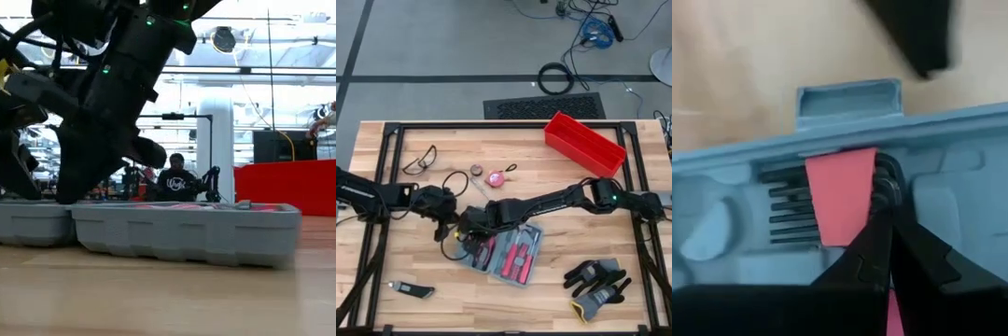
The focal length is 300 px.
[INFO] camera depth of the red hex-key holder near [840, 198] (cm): 11.1
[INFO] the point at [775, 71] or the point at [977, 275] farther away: point at [775, 71]
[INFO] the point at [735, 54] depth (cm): 15.2
